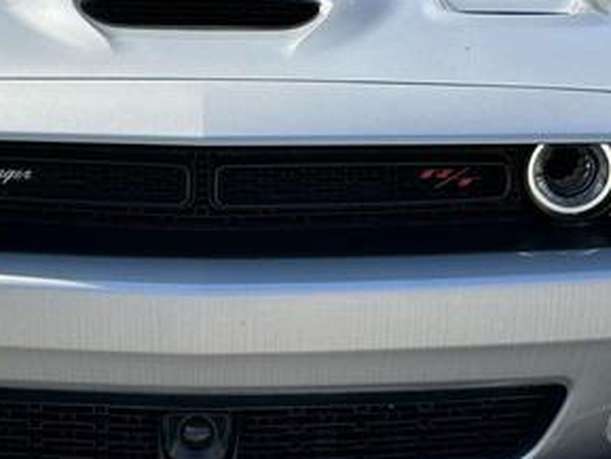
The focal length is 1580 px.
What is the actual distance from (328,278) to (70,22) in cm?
68

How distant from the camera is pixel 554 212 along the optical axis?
8.47ft

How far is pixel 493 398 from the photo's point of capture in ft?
8.32

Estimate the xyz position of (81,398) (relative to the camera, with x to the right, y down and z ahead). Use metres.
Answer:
(-0.35, 0.26, 2.44)

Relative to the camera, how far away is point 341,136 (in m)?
2.41

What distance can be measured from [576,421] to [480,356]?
0.76 feet

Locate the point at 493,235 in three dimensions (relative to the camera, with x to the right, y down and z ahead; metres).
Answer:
(0.30, 0.01, 2.56)

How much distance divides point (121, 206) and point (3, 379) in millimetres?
326

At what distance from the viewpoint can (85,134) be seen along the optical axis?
2.37 meters

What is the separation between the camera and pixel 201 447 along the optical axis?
253cm

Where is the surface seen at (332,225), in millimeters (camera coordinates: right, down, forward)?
(44, -7, 2543)

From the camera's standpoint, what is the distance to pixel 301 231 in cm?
253

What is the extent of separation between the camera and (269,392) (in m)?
2.44

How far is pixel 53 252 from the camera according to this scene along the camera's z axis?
7.93 feet

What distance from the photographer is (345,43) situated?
8.71 ft

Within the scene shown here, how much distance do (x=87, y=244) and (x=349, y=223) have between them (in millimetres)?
423

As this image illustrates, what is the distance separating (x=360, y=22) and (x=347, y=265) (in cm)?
54
